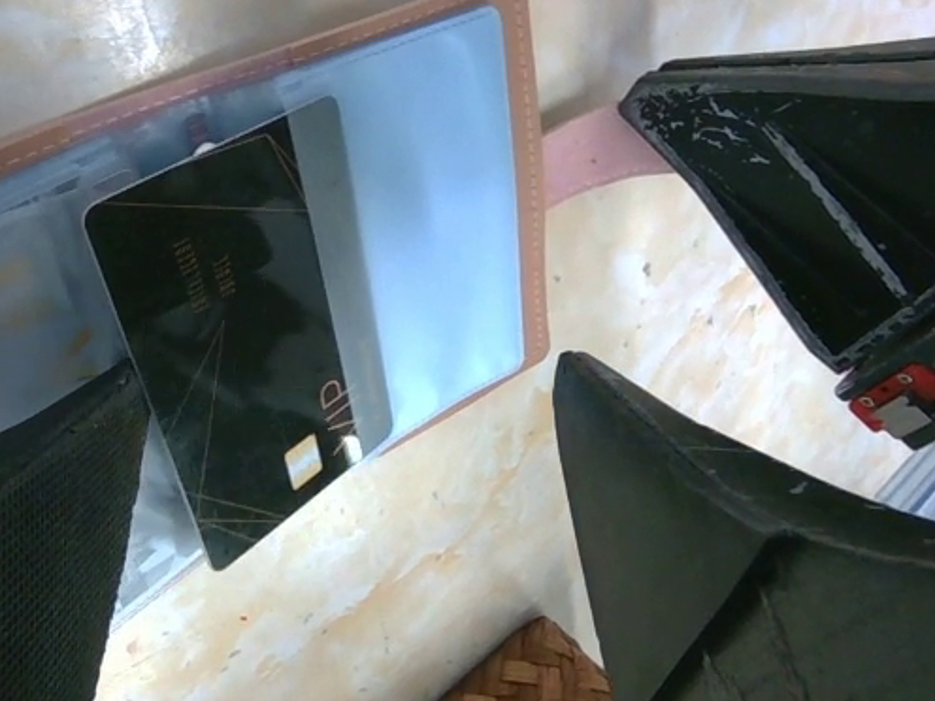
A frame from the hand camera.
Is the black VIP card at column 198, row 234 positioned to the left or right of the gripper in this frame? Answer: To grasp the black VIP card, the jaws have to slide left.
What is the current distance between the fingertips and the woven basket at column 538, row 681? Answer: The straight-line distance between the gripper tips and the woven basket is 18.6 cm.
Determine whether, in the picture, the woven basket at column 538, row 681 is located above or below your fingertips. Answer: The woven basket at column 538, row 681 appears below the fingertips in the picture.
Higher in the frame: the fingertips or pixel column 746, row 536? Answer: In the frame, the fingertips appear higher than pixel column 746, row 536.
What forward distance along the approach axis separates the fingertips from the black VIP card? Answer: Projected onto the approach axis, the distance from the fingertips to the black VIP card comes to 1.4 cm.
